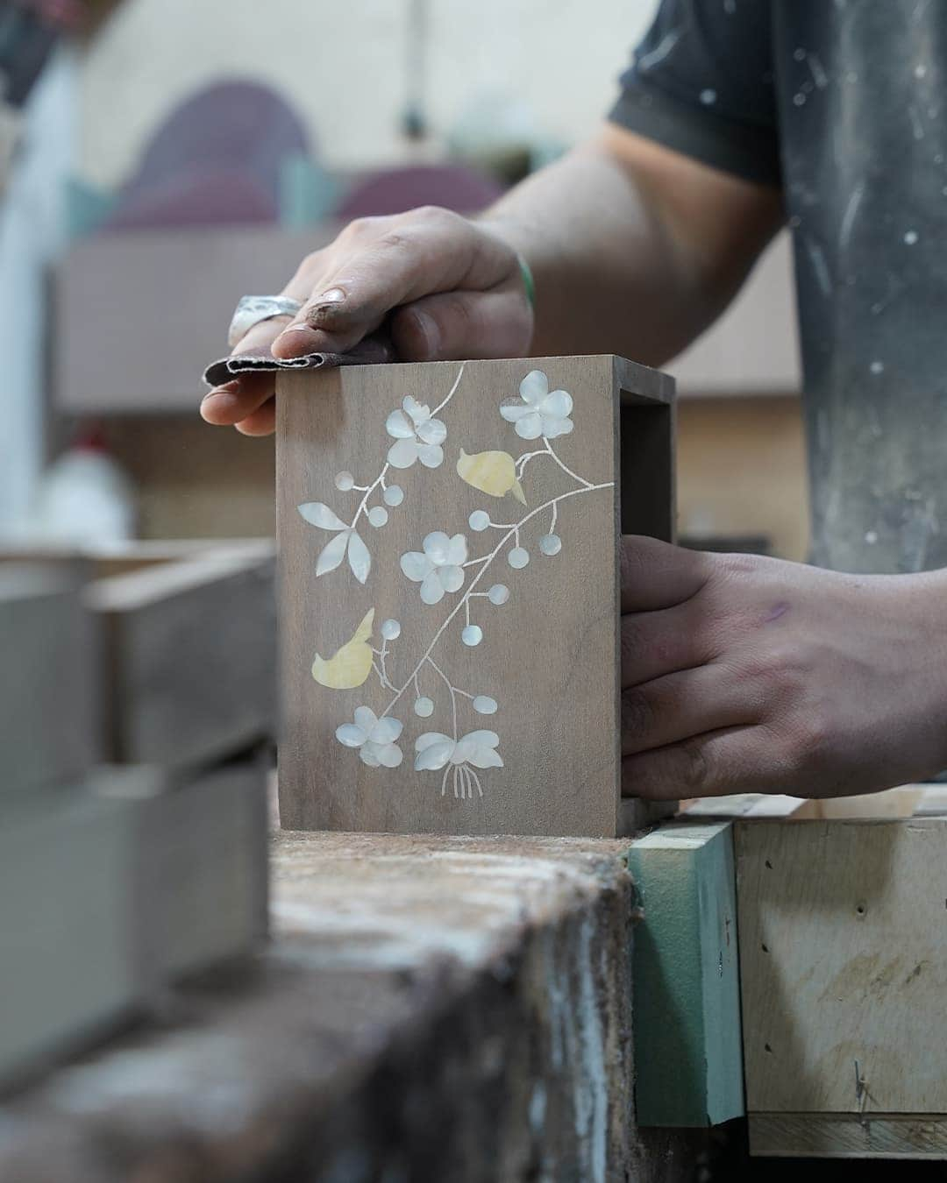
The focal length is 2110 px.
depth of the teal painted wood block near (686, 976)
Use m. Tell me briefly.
Approximately 0.623 m.

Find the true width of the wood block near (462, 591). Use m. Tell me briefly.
0.108 m

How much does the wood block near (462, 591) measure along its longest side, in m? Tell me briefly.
Looks like 0.152 m.

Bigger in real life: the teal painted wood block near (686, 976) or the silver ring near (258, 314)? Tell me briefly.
The teal painted wood block, at its longest.

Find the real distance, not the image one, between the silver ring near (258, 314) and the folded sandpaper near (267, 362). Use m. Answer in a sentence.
My estimate is 0.067 m.

